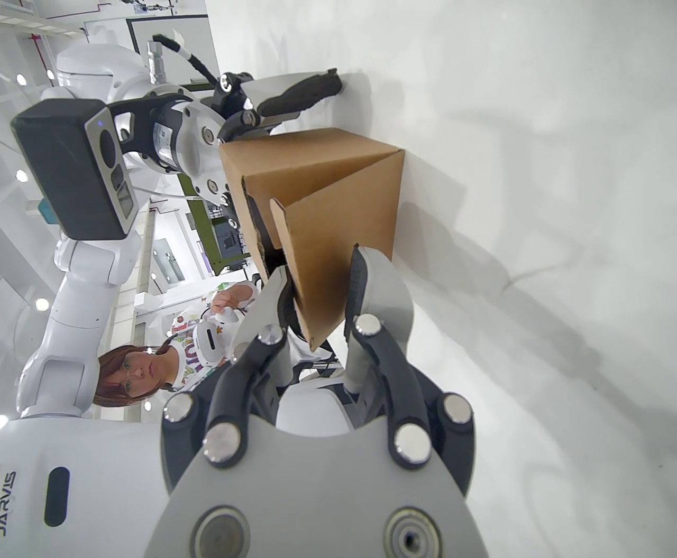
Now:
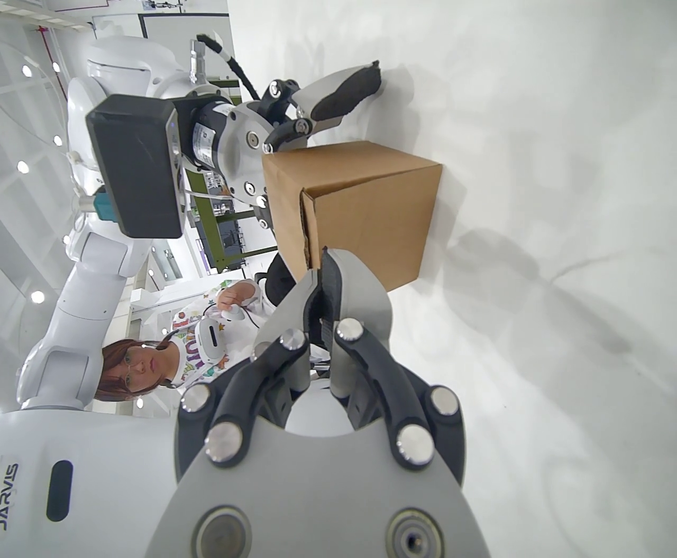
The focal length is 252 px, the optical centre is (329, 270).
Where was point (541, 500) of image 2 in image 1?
[523, 507]
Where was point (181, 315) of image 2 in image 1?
[179, 319]
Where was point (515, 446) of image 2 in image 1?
[494, 451]
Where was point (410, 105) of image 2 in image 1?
[370, 100]
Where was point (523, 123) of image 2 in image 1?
[478, 111]
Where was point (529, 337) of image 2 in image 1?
[499, 341]
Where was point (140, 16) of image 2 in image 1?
[128, 20]
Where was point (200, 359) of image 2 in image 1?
[198, 362]
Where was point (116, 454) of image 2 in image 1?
[111, 460]
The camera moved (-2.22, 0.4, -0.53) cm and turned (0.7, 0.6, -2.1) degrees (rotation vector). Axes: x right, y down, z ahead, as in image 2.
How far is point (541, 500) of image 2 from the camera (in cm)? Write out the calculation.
Same point in image 1: (523, 507)
Lens distortion: too large to triangulate
Depth ~ 12.9 cm
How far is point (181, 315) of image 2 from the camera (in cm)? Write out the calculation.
Same point in image 1: (179, 319)
Lens distortion: small
Corrected for the turn = (179, 319) rotated by (-0.7, -0.6, 2.1) degrees = (173, 317)
Disparity in x = 173 - 181 = -8 px, too small to triangulate
Depth ~ 93.1 cm
